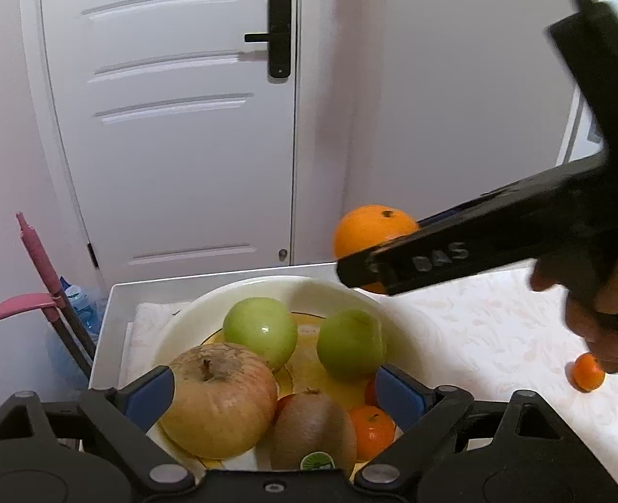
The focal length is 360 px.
Operator: Where in the image can you see the brownish apple? If something is missing from the image, reply none.
Robot: <219, 400>
Operator: Camera-to-spot at pixel <36, 62> range?
Robot: 28.2 inches.
Operator: Tell me if the desk at <472, 320> is farther away than the spot at pixel <45, 338>. True or false? If something is missing from the image, reply none.
Robot: False.
Operator: Which is the more faraway one, the plate at <179, 334> or the spot at pixel <154, 39>? If something is missing from the image, reply none.
Robot: The spot at pixel <154, 39>.
